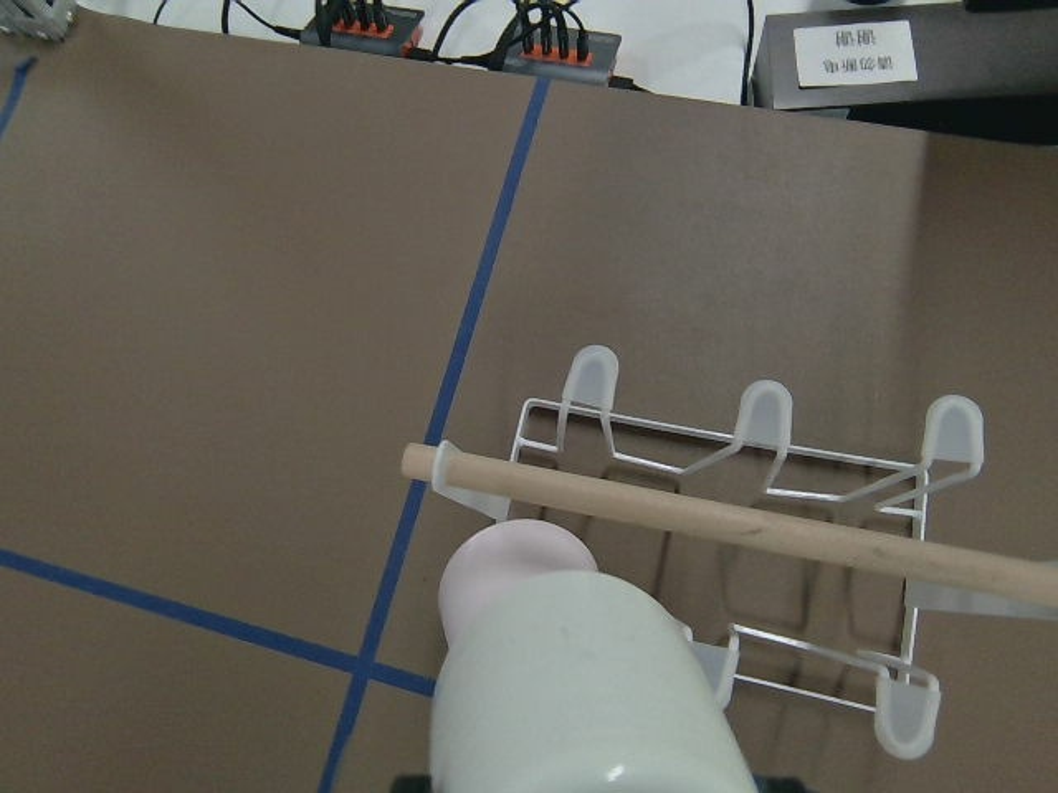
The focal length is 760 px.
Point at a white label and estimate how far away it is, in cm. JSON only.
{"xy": [852, 53], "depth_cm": 54.0}
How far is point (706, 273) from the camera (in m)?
0.48
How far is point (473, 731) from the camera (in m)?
0.15
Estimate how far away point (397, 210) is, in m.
0.52
